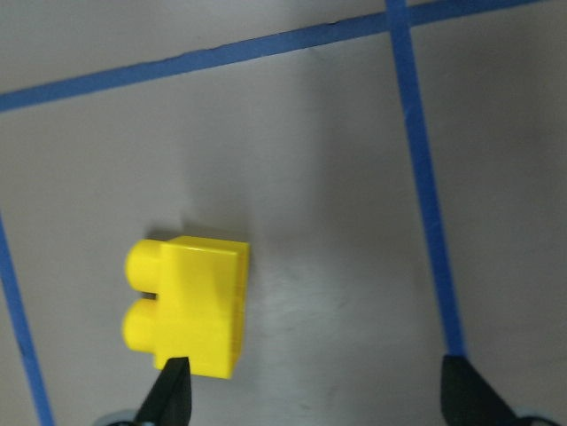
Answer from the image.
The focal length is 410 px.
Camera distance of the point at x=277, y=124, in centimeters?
Looks like 21.5 cm.
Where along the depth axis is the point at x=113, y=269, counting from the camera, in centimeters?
About 23.0 cm.
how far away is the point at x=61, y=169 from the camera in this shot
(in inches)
Close to 8.9 in.
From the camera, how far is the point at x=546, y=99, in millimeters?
The camera is 204 mm from the point at x=546, y=99.
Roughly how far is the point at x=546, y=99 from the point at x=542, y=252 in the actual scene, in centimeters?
Estimated: 7.7 cm.
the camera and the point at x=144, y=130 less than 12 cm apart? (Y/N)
N.
